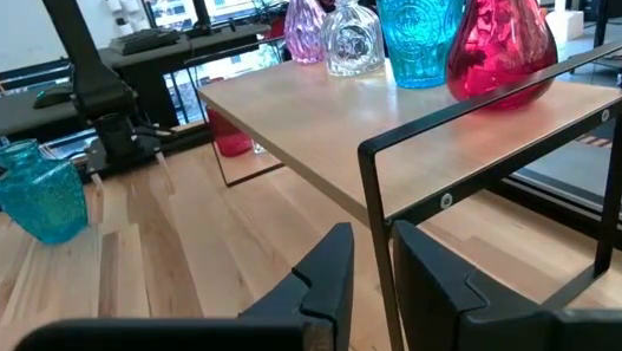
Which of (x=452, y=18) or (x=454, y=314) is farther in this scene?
(x=452, y=18)

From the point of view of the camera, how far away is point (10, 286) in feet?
1.465

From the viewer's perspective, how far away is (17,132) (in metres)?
0.946

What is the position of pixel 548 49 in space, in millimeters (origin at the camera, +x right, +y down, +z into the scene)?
(143, -76, 219)

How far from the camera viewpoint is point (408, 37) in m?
0.296

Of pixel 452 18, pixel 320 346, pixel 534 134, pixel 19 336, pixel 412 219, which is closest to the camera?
pixel 320 346

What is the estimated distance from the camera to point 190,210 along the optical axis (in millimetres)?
523

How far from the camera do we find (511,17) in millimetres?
217

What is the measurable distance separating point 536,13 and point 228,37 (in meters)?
1.011

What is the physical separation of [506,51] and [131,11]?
10.434 feet

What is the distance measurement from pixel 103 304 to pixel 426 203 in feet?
1.153

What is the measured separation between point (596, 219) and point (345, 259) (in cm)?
33.9

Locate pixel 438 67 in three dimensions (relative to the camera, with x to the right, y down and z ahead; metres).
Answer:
(0.104, -0.087, 0.303)

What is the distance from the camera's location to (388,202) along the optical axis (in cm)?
17.3

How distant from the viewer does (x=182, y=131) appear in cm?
78.5

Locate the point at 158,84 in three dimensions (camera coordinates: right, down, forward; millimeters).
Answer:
(-413, -248, 1068)

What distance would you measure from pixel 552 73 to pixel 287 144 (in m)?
0.162

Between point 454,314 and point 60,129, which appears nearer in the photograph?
point 454,314

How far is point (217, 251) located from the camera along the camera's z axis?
1.398 feet

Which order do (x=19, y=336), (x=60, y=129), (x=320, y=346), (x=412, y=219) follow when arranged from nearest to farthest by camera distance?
(x=320, y=346)
(x=412, y=219)
(x=19, y=336)
(x=60, y=129)

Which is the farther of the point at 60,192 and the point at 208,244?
the point at 60,192

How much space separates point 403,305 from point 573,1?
4.934m

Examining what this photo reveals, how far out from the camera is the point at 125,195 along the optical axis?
0.609 metres
